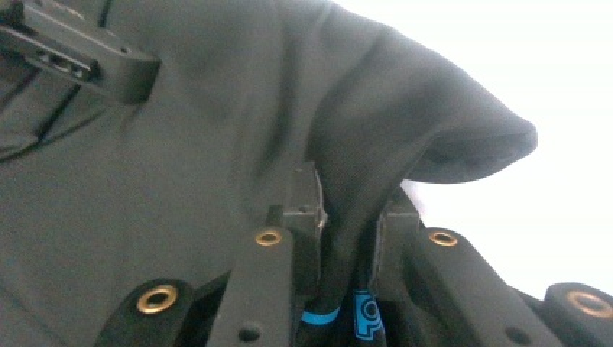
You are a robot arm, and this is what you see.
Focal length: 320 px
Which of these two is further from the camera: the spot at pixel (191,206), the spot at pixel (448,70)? spot at pixel (191,206)
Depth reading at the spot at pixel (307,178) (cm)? 9.2
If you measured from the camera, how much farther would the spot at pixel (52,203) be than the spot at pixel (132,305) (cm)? 9.5
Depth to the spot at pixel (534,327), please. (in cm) 4.7
